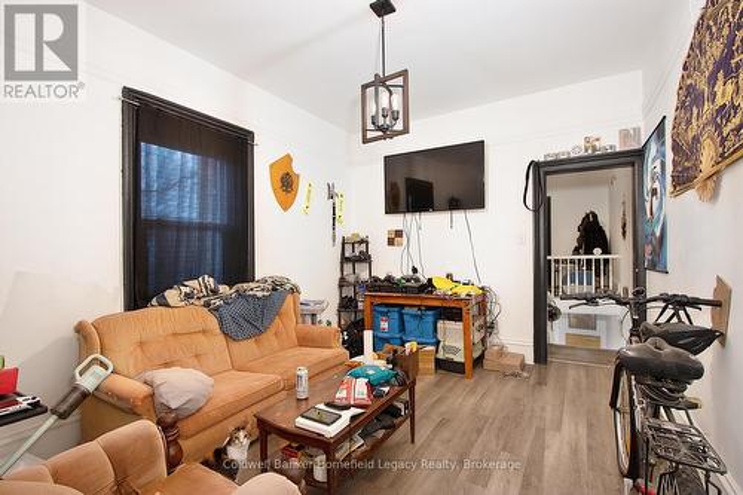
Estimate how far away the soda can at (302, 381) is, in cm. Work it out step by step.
Edge pixels: (302, 366), (302, 400)
Real span ≈ 19.0 cm
Span in pixels = 400 − 366 = 34 px
Focal length ≈ 360 px
Distance = focal length × real span ÷ span in pixels = 360 × 19.0 ÷ 34 = 201.2 cm
